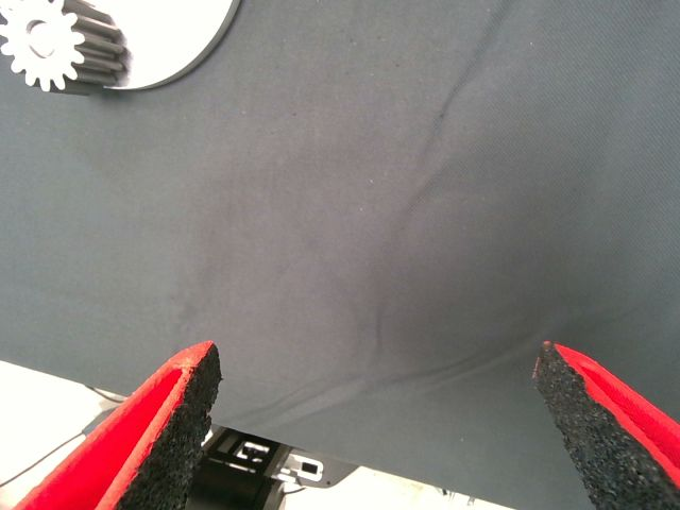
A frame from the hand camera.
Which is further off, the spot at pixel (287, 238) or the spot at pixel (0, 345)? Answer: the spot at pixel (0, 345)
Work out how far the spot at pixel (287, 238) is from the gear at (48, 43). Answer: 134 mm
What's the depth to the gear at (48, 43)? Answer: 174 mm
